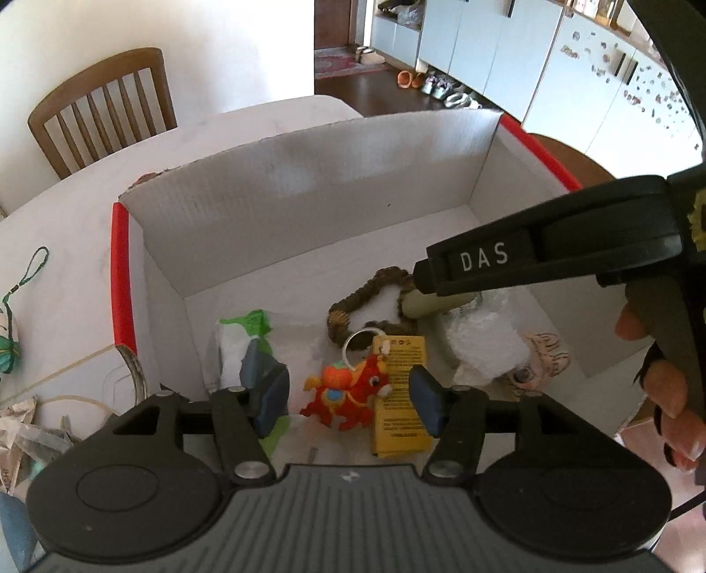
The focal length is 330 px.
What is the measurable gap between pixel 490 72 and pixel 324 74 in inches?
46.80

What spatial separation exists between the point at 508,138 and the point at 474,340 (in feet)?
0.535

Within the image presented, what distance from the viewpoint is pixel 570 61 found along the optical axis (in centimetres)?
106.0

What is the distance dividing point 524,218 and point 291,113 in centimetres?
40.2

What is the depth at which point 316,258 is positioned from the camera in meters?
0.265

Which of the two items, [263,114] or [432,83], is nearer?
[263,114]

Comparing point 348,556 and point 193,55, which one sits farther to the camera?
point 193,55

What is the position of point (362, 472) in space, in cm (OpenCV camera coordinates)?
(0.3, 3.6, 6.0)

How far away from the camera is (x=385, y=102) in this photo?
6.234 feet

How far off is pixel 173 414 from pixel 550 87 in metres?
1.984

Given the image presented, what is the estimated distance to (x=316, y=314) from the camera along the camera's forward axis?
0.240 metres

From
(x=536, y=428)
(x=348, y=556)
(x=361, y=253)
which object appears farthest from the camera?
(x=361, y=253)

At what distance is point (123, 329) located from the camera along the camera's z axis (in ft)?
0.371

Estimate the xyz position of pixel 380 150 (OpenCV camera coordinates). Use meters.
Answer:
(0.021, -0.099, 0.213)

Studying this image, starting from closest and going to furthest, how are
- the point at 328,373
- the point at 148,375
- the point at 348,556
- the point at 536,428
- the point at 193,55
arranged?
the point at 348,556
the point at 536,428
the point at 148,375
the point at 328,373
the point at 193,55

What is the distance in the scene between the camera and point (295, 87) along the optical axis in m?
1.066

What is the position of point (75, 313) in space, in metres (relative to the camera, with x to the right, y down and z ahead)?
(-0.253, 0.018, 0.227)

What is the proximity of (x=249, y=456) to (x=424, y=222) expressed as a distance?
264 millimetres

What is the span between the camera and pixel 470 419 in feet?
0.261

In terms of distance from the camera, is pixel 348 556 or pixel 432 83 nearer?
pixel 348 556

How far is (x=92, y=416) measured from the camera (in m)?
0.186

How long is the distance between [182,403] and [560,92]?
1951 mm

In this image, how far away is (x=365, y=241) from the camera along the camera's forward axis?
27.7 centimetres
